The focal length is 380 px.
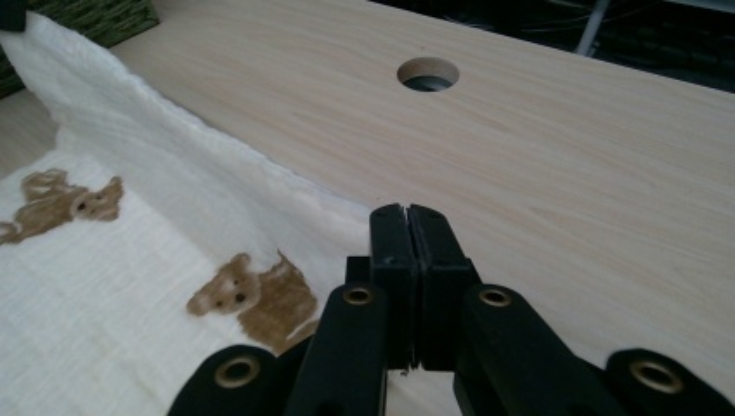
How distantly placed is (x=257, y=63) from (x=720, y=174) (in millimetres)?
337

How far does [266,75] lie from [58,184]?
168 millimetres

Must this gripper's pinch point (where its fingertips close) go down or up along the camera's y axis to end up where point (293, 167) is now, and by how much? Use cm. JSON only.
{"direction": "up", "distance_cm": 3.3}

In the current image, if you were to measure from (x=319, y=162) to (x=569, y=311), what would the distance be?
6.48 inches

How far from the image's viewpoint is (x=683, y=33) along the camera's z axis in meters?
1.472

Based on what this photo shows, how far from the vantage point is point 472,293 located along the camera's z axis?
7.1 cm

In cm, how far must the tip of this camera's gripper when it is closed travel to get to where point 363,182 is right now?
12.3

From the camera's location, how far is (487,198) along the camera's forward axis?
0.220 meters

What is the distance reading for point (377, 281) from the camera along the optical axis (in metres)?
0.078

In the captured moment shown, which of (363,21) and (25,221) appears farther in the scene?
(363,21)

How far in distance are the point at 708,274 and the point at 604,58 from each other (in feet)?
5.166

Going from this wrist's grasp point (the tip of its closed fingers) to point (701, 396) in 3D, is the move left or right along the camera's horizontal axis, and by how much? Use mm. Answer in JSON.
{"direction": "right", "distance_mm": 37}

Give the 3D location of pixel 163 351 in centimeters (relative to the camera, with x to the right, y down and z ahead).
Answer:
(-9.6, 6.8, 17.7)

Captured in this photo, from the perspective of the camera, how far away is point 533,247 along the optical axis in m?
0.198

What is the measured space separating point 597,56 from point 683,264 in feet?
5.166

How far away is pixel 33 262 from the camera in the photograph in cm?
21.4

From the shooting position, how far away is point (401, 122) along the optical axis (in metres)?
0.266

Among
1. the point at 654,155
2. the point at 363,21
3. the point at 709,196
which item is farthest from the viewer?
the point at 363,21

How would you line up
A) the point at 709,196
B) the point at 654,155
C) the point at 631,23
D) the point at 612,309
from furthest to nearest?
the point at 631,23 → the point at 654,155 → the point at 709,196 → the point at 612,309

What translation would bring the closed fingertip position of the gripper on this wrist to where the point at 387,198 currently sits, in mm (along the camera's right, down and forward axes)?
(3, -12, 112)

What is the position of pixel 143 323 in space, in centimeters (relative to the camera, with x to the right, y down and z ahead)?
(-11.1, 5.7, 18.6)

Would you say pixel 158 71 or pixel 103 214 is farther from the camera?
pixel 158 71

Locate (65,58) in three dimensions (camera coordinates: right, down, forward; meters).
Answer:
(-0.176, -0.087, 0.218)

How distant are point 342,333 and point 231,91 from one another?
0.288 m

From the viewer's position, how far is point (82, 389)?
0.169m

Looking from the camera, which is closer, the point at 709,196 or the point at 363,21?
the point at 709,196

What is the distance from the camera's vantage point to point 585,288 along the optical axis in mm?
181
